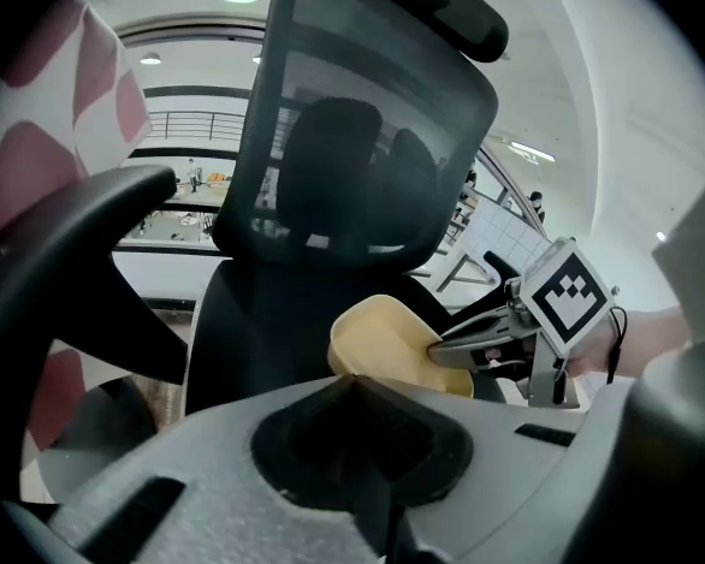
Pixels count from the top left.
Which one is closer to the lens, pixel (319,297) or pixel (335,279), in this image? Format: JSON
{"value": "pixel (319,297)"}

Depth order question: does pixel (440,147) come after pixel (207,321) going away from the camera? Format: JSON
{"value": true}

Let me know whether pixel (208,314) is farther from the camera than 30 centimeters. Format: JSON
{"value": false}

Give me the range from the camera to pixel (270,266). Use centimetres. Format: JSON
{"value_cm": 33.4}

Judge whether pixel (278,207) lies more than 20 centimeters away from the camera. Format: JSON
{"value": true}

Now find how far pixel (440,147) is from pixel (208,314). Use centimetres. Format: JSON
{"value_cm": 50.0}

